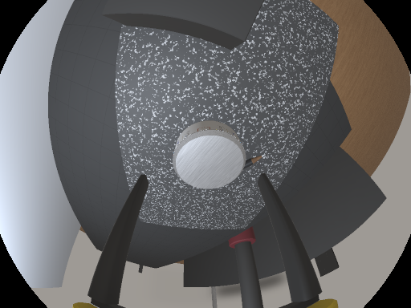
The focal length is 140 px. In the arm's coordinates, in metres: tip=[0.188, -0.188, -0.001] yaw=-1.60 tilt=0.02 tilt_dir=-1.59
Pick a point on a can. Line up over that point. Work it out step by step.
Can: pixel (209, 155)
Where the gripper would land: (202, 160)
Gap right in the picture ~ 0.007 m
Gap up in the picture ~ 0.006 m
Picture right, in the arm's axes = (cos(yaw), sin(yaw)) = (cos(-1.60), sin(-1.60)) = (-0.029, -1.000)
Picture up, in the arm's axes = (-sin(yaw), cos(yaw)) = (1.000, -0.029)
Move = gap right * picture right + gap up * picture up = 0.007 * (-0.029, -1.000) + 0.006 * (1.000, -0.029) = (0.006, -0.007) m
New position = tip + move = (0.188, -0.188) + (0.006, -0.007) = (0.194, -0.195) m
Length of the move = sqrt(0.006**2 + (-0.007)**2) = 0.009 m
Lined up before moving (within 0.02 m)? 0.009 < 0.02, so yes
